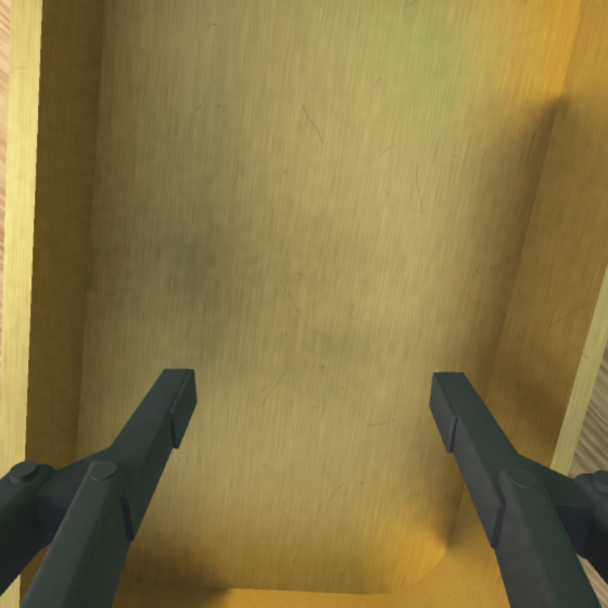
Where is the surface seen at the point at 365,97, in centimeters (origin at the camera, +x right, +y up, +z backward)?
(2.0, 6.6, -15.4)

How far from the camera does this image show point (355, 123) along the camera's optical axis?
0.510ft

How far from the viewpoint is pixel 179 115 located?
0.490ft

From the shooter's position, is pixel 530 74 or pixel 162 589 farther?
pixel 162 589

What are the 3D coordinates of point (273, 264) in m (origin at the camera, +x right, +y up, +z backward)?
(-0.010, 0.013, -0.163)

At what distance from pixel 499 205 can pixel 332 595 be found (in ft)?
0.54

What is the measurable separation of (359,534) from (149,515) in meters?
0.08

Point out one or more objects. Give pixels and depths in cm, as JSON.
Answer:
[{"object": "tray", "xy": [304, 275], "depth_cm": 16.4}]

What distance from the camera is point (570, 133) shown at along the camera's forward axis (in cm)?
15.2

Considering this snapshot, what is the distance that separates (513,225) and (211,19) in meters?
0.12

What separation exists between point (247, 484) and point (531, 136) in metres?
0.16

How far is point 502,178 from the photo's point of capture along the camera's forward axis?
6.47 inches

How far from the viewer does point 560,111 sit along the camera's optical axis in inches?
6.26

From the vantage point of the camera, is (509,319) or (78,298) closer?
(78,298)

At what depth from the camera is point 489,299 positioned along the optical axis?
0.17 meters

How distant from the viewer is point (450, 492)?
19.0cm

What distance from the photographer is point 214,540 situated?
0.601ft
